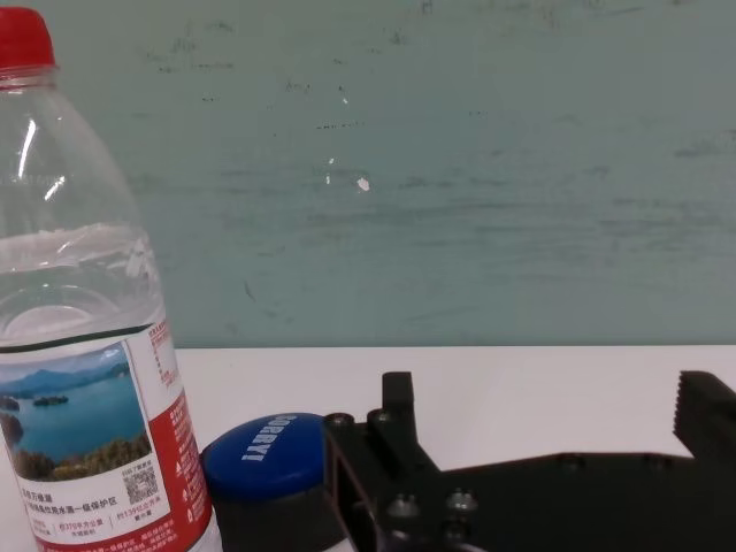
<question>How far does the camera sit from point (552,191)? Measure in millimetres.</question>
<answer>459 mm</answer>
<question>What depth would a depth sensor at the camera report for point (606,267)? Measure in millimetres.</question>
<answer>466 mm</answer>
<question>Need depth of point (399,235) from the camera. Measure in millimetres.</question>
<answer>498 mm</answer>
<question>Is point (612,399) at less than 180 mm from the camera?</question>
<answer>no</answer>
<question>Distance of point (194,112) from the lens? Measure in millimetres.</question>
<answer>509 mm</answer>
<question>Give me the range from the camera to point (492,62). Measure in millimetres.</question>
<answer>442 mm</answer>
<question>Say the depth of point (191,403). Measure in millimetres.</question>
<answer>475 mm</answer>
